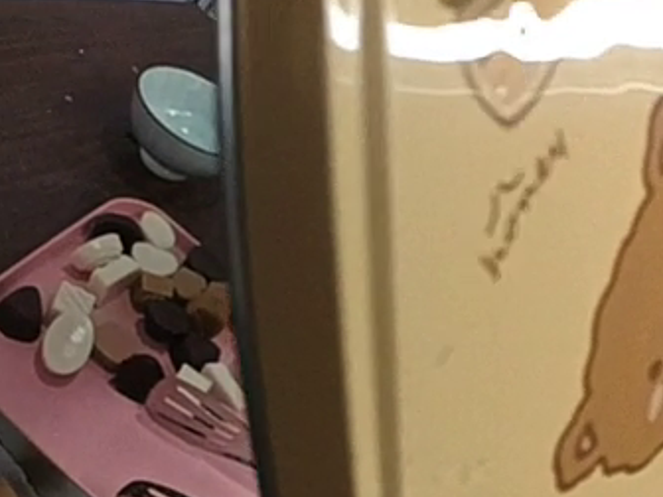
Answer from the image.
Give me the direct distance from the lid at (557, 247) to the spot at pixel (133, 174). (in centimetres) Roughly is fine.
49 centimeters

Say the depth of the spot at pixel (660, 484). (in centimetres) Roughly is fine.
9 centimeters

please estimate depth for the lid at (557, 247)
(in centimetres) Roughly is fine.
6 centimeters

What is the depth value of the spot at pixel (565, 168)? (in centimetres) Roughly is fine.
6 centimeters

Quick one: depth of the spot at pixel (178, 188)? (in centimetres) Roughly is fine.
54 centimeters

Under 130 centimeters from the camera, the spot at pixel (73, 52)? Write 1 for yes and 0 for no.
1

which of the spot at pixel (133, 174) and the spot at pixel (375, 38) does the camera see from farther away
the spot at pixel (133, 174)

